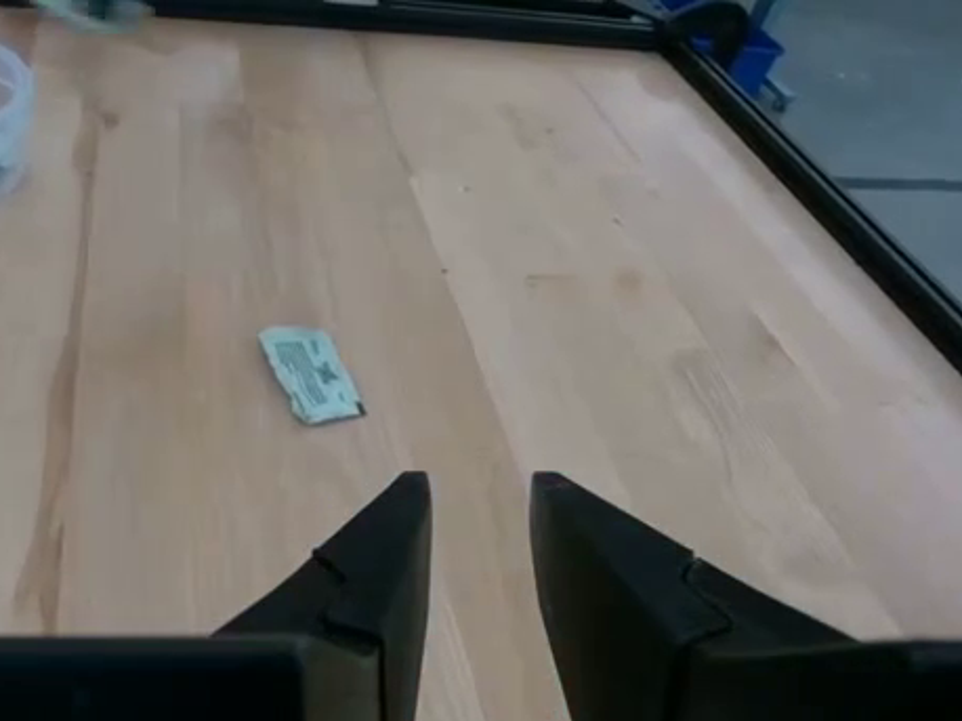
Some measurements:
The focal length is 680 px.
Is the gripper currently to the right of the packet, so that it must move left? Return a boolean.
True
